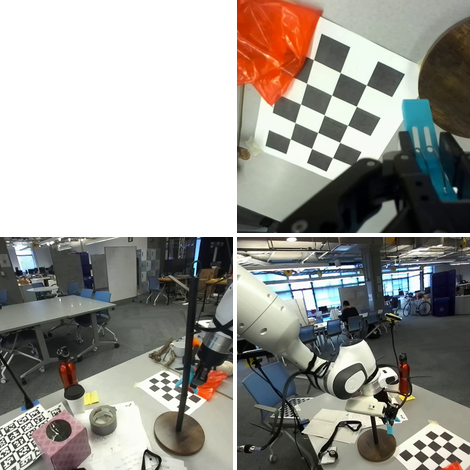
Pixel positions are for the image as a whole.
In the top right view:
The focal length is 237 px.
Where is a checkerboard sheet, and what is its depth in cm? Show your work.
Location: (353, 91)
Opposite edges: (291, 83), (394, 134)
Size in the image = √((394 − 291)² + (134 − 83)²) = 115 px
Physical size ≈ 17.4 cm
Depth = focal length × physical size / size in the image = 237 × 17.4 / 115 = 35.9 cm
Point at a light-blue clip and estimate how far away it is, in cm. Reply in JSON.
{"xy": [418, 113], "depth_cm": 18.9}
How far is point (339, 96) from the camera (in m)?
0.354
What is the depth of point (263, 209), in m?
0.558
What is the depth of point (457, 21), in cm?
27.4
